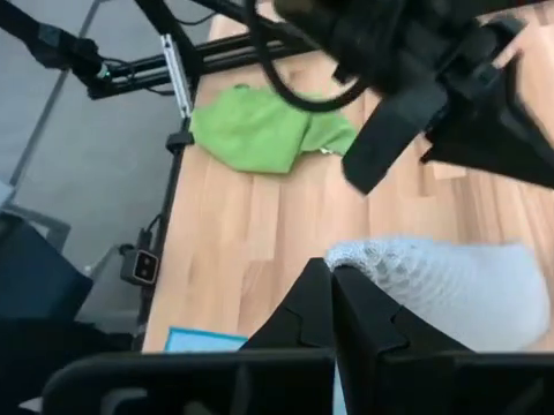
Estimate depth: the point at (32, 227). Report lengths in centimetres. 134.0 centimetres
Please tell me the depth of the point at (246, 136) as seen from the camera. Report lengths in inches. 25.4 inches
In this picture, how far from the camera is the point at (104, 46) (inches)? 102.9 inches
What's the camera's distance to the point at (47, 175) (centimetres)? 218.8 centimetres
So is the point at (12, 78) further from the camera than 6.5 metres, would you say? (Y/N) N
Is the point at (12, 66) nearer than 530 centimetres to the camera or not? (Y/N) Y
